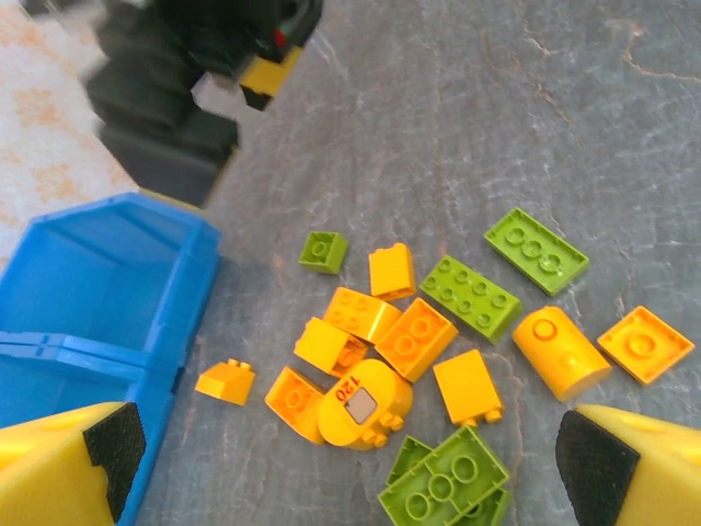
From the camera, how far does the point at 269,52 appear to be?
20.4 centimetres

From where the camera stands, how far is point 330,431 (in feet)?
0.929

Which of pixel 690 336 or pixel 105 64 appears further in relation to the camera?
pixel 690 336

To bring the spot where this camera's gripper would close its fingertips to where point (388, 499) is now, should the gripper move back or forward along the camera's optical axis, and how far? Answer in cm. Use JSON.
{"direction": "forward", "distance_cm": 13.9}

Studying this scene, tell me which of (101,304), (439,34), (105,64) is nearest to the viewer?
(105,64)

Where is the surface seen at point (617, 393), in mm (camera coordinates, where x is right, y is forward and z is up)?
(153, 240, -73)

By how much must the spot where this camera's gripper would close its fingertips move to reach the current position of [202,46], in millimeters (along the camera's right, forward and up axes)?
(-62, 87, 127)

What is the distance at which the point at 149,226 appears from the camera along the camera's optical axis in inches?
17.71

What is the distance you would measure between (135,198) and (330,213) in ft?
0.612

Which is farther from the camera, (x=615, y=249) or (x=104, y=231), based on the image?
(x=104, y=231)

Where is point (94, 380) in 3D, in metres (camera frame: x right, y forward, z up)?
(-0.270, 0.460, -0.126)

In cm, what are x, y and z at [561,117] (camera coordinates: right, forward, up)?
(17.1, 33.8, 11.6)

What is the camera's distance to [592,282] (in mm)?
273

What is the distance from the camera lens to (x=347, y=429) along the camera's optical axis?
27.8 centimetres

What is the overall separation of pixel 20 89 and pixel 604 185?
2.156 ft

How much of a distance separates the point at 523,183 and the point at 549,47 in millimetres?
144

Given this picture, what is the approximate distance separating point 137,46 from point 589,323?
281 millimetres

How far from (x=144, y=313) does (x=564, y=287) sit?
0.438m

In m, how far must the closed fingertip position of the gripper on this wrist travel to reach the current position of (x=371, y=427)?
0.195

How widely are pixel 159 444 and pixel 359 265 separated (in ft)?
0.794

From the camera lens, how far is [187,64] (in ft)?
0.606

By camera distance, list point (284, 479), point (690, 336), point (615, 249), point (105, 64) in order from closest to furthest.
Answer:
point (105, 64)
point (690, 336)
point (615, 249)
point (284, 479)

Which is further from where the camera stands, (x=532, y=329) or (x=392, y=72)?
(x=392, y=72)

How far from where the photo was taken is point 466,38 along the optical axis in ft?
1.427

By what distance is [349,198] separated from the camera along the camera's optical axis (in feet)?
1.367

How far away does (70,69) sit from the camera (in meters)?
0.579

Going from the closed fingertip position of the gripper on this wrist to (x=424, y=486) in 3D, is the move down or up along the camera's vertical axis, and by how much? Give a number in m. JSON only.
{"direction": "down", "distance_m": 0.085}
